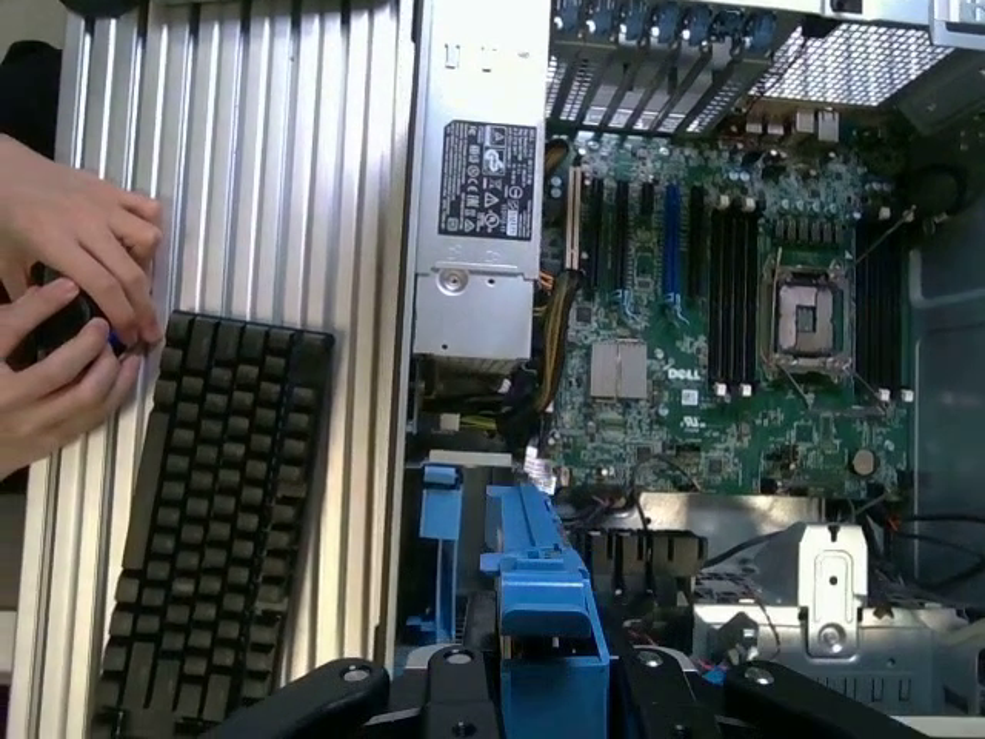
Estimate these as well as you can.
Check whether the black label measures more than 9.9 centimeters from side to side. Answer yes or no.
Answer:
No.
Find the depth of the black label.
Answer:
The estimated depth of the black label from the camera is 33.0 centimeters.
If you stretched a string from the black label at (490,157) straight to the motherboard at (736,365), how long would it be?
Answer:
distance from the black label at (490,157) to the motherboard at (736,365) is roughly 27.2 centimeters
